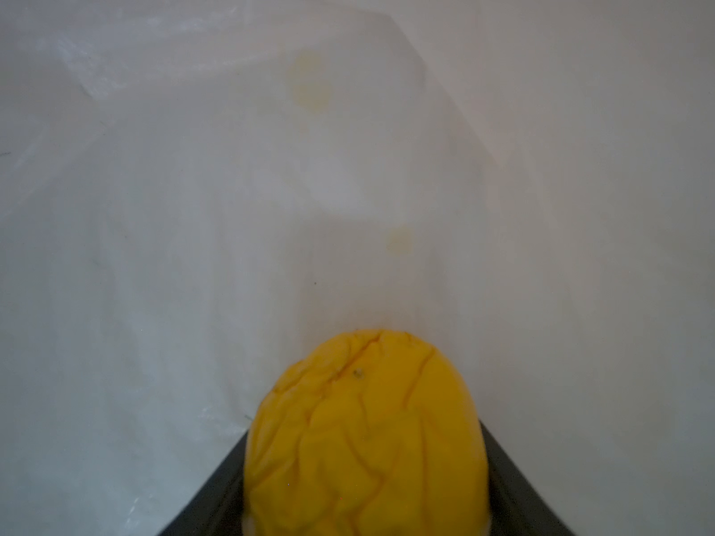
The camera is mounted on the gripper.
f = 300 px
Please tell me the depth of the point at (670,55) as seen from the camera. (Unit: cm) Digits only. 14.1
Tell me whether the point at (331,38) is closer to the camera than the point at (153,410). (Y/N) N
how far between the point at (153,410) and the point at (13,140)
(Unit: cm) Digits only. 13.8
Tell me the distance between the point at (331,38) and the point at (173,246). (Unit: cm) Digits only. 11.9
